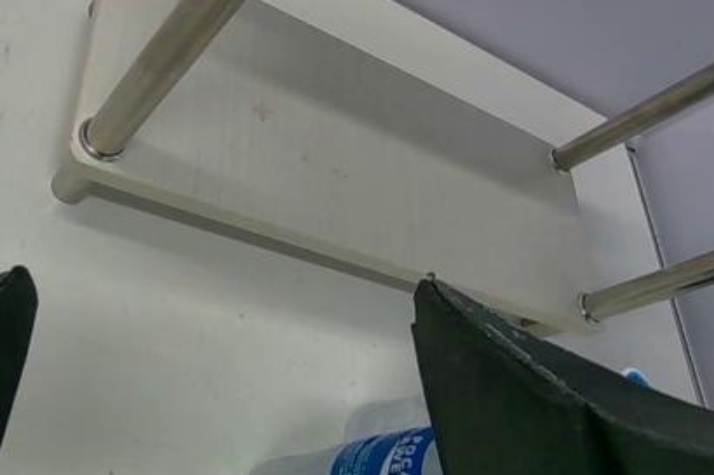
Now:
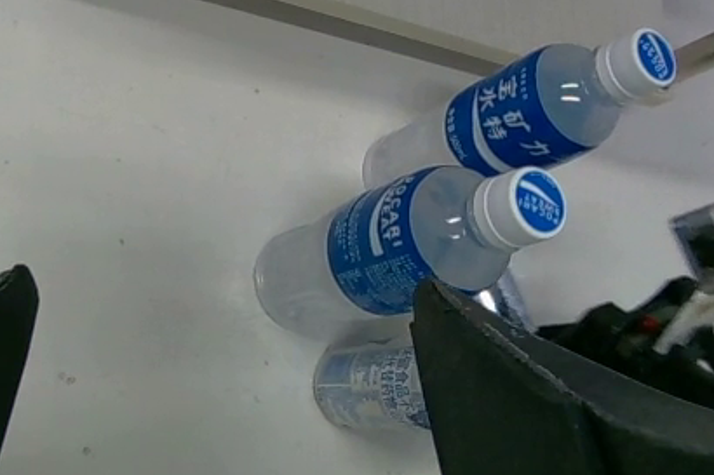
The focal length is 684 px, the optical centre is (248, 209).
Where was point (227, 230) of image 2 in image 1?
[213, 459]
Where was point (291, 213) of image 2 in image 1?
[273, 439]
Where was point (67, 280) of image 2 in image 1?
out of view
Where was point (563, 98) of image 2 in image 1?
hidden
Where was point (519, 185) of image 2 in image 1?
hidden
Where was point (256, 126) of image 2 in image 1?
[241, 350]
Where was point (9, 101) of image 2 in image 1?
hidden
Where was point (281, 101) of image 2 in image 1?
[264, 326]
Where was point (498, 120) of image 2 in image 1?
hidden
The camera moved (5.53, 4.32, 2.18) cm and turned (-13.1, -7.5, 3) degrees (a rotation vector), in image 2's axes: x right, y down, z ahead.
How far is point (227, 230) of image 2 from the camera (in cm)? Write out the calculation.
In image 1: (213, 459)
Lens distortion: small
Without the rotation = (213, 459) rotated by (13.1, 7.5, -3) degrees = (311, 292)
Parallax in x = 311 - 227 = 84 px
Pixels from centre = 311 - 248 = 63 px
Depth = (focal length * move right - pixels from centre * move ahead) / parallax = (684 * 5.53 - 63 * 2.18) / 84 = (3782.52 - 137.34) / 84 = 3645.18 / 84 = 43.4 cm
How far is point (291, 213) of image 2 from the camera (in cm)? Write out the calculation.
In image 1: (273, 439)
Lens distortion: small
Without the rotation = (273, 439) rotated by (13.1, 7.5, -3) degrees = (368, 273)
Parallax in x = 368 - 291 = 77 px
Pixels from centre = 368 - 248 = 120 px
Depth = (focal length * move right - pixels from centre * move ahead) / parallax = (684 * 5.53 - 120 * 2.18) / 77 = (3782.52 - 261.6) / 77 = 3520.92 / 77 = 45.7 cm
